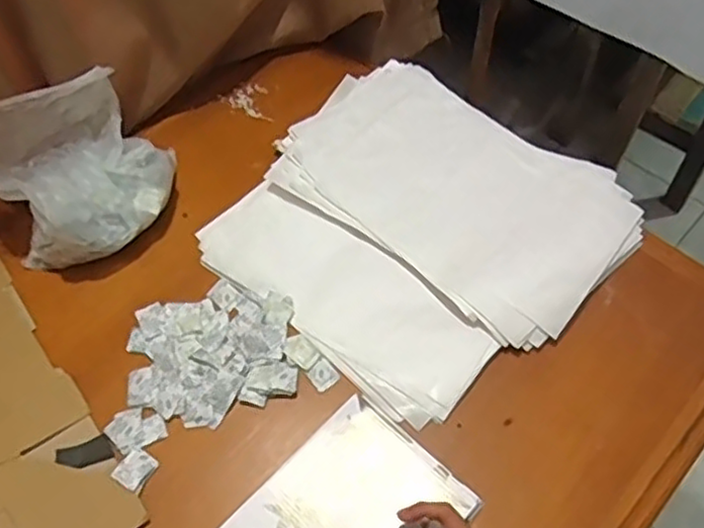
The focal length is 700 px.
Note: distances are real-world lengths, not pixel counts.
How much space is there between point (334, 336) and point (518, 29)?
4.988 feet

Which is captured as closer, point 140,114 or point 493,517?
point 493,517

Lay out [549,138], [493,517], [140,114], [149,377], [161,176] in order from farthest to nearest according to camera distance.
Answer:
[549,138] > [140,114] > [161,176] > [149,377] > [493,517]

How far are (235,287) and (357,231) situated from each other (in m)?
0.161

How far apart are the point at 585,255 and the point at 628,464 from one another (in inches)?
9.42

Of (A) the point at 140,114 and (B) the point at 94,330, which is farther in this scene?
(A) the point at 140,114

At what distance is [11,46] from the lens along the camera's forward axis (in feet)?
2.461

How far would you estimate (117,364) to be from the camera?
78.0cm

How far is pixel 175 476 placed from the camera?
707mm

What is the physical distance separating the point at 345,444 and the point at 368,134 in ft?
1.422

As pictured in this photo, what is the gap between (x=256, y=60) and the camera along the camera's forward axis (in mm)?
1039

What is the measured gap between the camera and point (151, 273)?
0.846 metres

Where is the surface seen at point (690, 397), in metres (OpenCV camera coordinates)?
(0.364, 0.143, 0.751)

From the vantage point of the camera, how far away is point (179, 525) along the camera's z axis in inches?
26.90

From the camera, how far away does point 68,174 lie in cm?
81.6

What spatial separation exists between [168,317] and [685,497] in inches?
47.49

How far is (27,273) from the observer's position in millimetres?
846

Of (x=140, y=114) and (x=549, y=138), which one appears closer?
(x=140, y=114)

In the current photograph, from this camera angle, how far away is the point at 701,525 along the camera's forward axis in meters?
1.418

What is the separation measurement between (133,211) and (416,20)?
0.603 m

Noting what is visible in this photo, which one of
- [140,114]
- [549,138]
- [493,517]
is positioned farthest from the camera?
[549,138]

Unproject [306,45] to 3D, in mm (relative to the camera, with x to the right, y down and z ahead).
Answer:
(-66, -324, 1032)

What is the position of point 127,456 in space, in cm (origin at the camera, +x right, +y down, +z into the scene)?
(-22.9, 19.7, 71.5)
